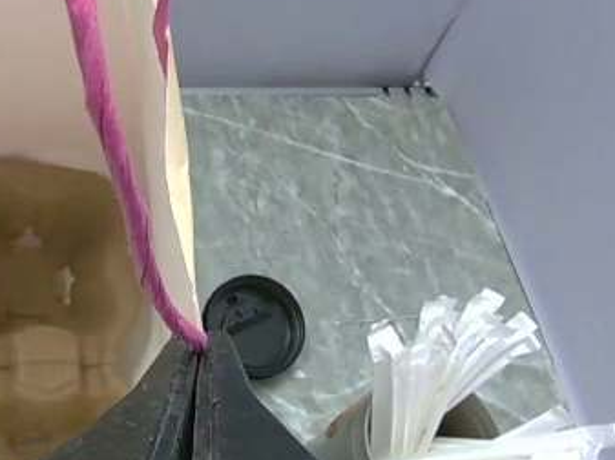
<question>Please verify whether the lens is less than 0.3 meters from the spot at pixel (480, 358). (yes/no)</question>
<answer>no</answer>
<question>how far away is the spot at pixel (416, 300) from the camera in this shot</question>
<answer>73.5 centimeters</answer>
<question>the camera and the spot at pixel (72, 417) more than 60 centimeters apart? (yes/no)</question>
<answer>no</answer>
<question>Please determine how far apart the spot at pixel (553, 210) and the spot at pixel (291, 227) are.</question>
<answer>26.2 centimeters</answer>
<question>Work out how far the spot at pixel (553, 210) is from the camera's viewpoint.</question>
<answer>74.6 centimeters</answer>
